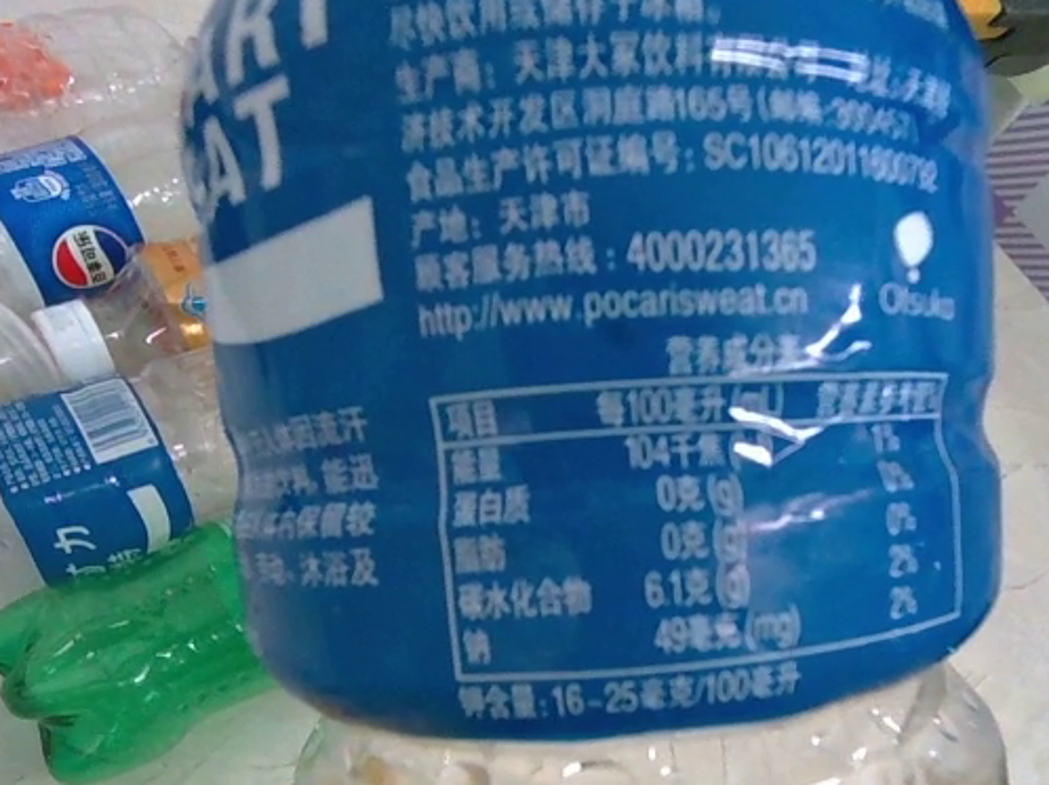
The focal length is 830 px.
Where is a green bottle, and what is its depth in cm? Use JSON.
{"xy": [119, 659], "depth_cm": 23.6}
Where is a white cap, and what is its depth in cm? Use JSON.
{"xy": [68, 325], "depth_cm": 29.2}
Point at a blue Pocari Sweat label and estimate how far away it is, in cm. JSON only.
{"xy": [605, 392], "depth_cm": 5.0}
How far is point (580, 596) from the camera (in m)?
0.05
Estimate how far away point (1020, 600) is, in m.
0.46
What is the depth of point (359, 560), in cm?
5.6
